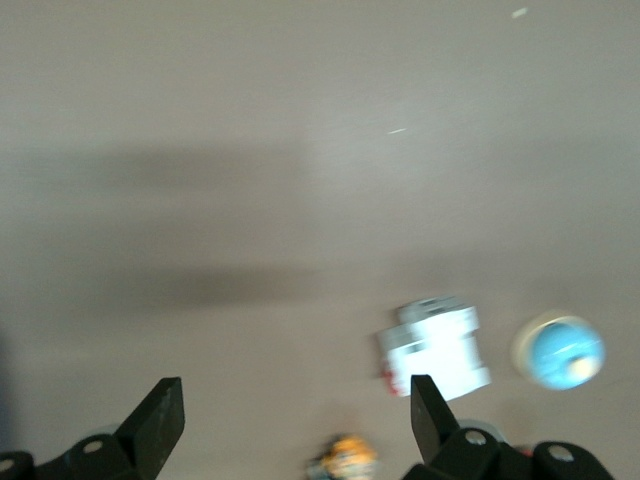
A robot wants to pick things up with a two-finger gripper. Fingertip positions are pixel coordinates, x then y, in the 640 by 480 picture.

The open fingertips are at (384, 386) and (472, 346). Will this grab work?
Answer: Yes

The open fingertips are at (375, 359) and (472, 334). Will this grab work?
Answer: Yes

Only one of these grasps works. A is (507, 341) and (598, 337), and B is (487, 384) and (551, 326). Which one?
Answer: A

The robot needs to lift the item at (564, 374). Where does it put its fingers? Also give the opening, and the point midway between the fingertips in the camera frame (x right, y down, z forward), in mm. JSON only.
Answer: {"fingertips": [[524, 382], [579, 311]], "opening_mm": 80, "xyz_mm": [207, 96, 346]}

